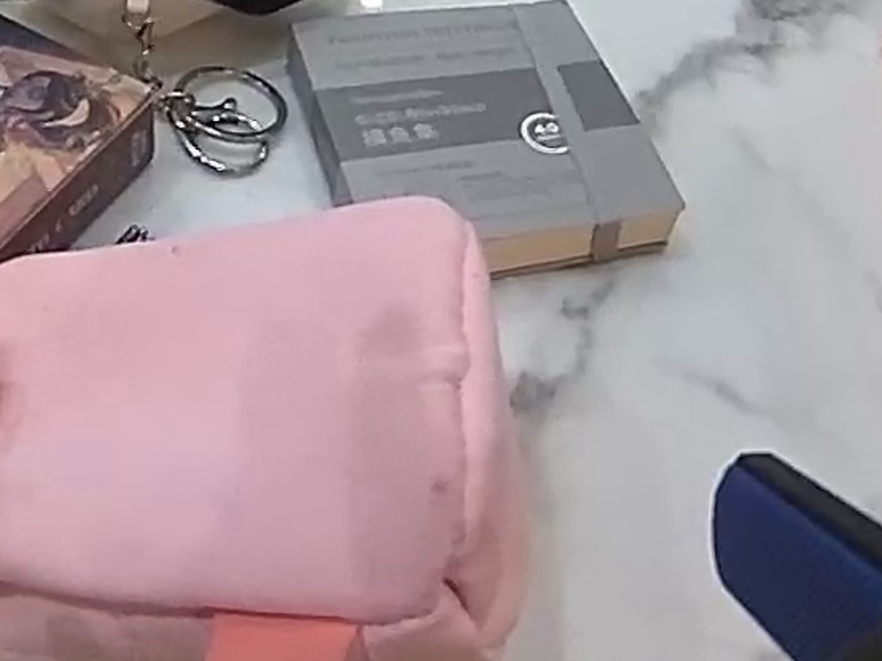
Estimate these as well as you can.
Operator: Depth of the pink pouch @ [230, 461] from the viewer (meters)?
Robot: Depth: 0.182m.
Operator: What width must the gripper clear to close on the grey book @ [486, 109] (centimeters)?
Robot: Approximately 8.3cm.
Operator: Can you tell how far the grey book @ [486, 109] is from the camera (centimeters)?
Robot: 29.6cm or so.
